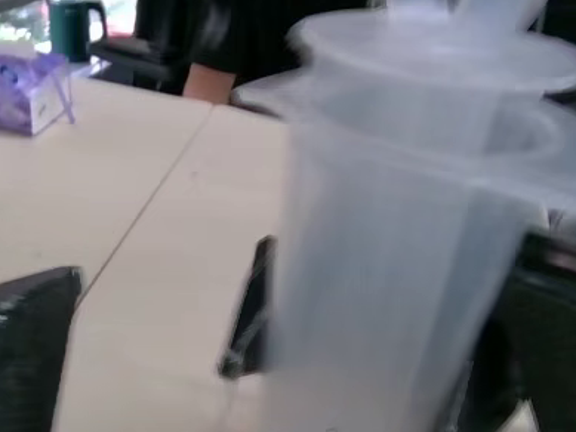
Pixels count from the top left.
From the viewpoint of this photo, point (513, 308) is 9.4 cm away.
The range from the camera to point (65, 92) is 62.5 cm.
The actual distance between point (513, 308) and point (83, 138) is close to 56.7 cm.
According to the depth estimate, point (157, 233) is 48.1 cm from the camera.
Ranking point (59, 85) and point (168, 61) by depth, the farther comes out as point (168, 61).
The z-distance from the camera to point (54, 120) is 60.6 cm.
